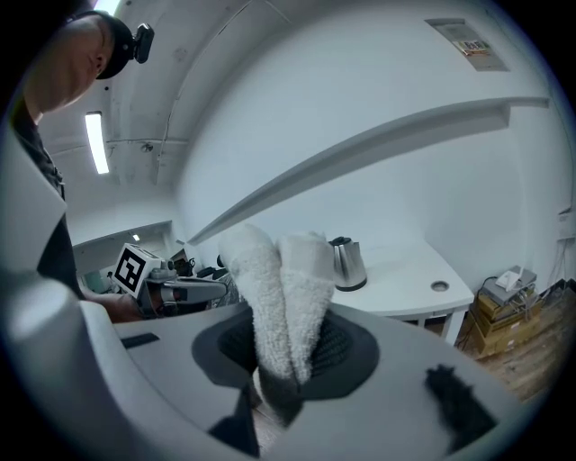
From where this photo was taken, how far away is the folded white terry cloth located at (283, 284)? approx. 0.075 meters
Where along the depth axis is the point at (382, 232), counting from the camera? approx. 0.789 meters
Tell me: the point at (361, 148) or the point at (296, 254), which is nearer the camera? the point at (296, 254)
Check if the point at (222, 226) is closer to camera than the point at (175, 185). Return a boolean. true
